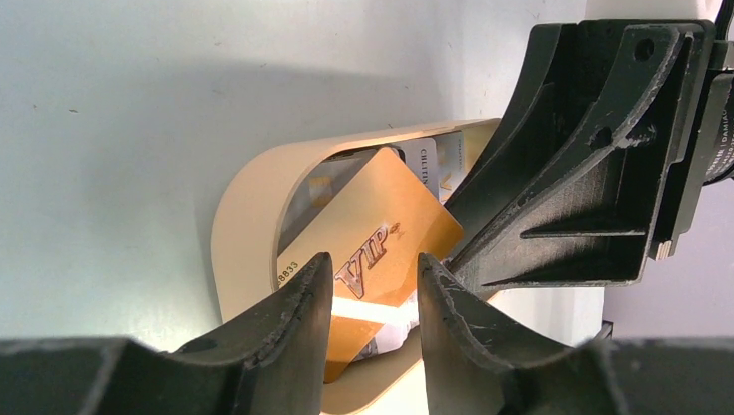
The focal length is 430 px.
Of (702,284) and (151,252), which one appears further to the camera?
(702,284)

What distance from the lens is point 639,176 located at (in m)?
0.165

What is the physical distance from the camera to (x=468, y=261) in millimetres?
171

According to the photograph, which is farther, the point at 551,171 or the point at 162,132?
the point at 551,171

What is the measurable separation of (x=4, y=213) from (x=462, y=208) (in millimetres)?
161

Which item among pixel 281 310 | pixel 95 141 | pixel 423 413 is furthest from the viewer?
pixel 423 413

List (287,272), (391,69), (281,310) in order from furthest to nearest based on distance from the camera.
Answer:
1. (391,69)
2. (287,272)
3. (281,310)

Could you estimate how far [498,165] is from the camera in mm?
193

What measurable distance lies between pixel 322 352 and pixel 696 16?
0.570 ft

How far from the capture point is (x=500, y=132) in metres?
0.197

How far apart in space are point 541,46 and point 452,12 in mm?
96

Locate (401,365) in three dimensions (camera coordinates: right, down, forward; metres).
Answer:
(0.015, 0.069, 0.187)

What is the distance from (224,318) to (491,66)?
0.259 meters

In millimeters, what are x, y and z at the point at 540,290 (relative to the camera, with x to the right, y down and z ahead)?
(182, 87, 444)

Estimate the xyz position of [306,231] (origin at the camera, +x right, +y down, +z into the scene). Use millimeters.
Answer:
(-23, 9, 163)

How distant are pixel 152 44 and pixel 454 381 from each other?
0.132 metres

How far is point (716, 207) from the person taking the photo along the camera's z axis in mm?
632

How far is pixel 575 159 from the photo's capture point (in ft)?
0.514

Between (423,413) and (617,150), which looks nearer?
(617,150)

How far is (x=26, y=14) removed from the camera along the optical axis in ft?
0.368

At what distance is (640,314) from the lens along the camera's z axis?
0.714 m

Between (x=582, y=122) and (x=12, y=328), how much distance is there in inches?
7.55

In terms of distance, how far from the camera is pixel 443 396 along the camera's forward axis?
0.085 metres
